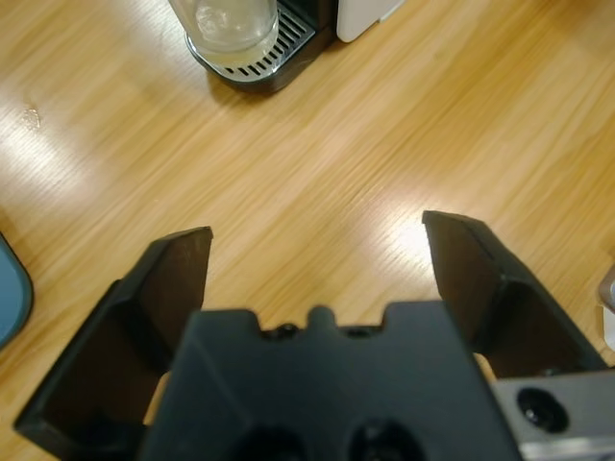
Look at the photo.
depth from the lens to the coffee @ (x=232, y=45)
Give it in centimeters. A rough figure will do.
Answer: 19 centimeters.
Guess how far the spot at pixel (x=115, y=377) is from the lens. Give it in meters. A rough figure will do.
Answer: 0.07 meters.
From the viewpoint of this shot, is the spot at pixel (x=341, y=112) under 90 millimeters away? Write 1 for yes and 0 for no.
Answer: 0
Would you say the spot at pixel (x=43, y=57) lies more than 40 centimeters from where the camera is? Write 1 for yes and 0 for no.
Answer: 0
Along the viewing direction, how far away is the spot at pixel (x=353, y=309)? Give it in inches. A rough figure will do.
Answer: 8 inches.
